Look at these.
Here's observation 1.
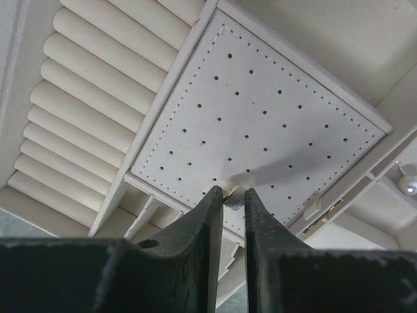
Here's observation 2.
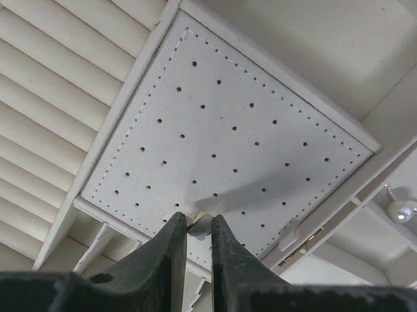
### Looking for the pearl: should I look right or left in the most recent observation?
Right.

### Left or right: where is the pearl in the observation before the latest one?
Right.

